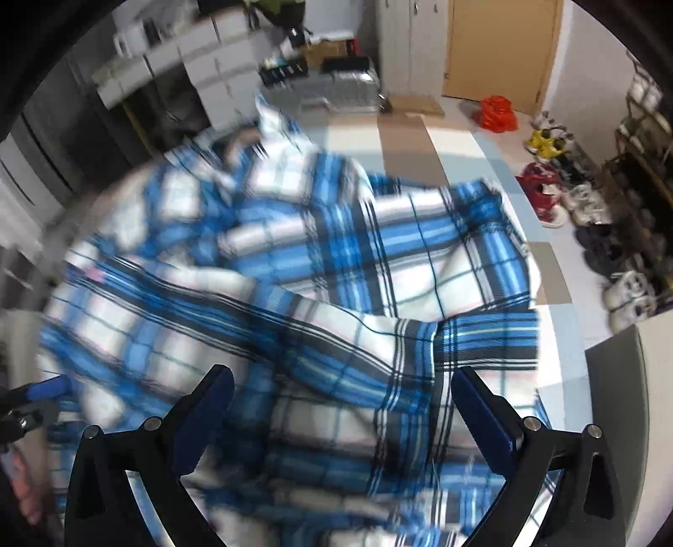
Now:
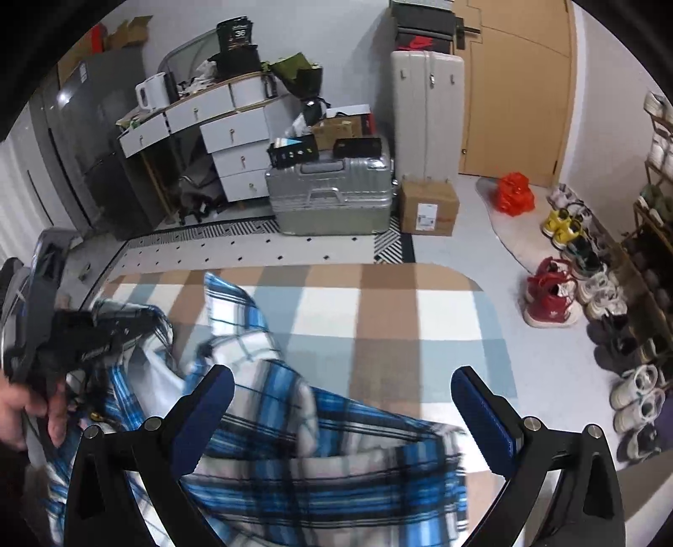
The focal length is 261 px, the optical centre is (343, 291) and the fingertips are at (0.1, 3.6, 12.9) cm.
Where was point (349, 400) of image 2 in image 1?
[394, 176]
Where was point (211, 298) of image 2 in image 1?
[262, 110]
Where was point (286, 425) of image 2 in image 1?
[339, 197]
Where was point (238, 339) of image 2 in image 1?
[289, 140]
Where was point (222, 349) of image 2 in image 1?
[273, 147]
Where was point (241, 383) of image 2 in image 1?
[292, 169]
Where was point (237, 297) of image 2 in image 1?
[279, 117]
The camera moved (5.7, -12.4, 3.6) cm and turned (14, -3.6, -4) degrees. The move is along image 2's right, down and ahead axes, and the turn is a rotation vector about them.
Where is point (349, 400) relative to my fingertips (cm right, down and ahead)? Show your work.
Same point in image 1: (394, 176)
Lens distortion: too large to triangulate
Estimated depth ≈ 18.6 cm
Right of the camera ≈ 0.4 cm
Down from the camera ≈ 8.4 cm
Offset = (right, down, depth) − fingertips = (0.4, 8.4, 18.6) − (0.1, 3.6, 12.9) = (0.3, 4.8, 5.7) cm
Would closing now pinch that exact spot? no
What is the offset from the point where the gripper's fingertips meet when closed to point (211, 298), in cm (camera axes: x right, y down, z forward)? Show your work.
Same point in image 1: (262, 110)
Lens distortion: too large to triangulate
Estimated depth ≈ 20.0 cm
Right of the camera ≈ -11.2 cm
Down from the camera ≈ 0.6 cm
Offset = (right, down, depth) − fingertips = (-11.2, 0.6, 20.0) − (0.1, 3.6, 12.9) = (-11.3, -3.0, 7.1) cm
Would closing now pinch that exact spot? no
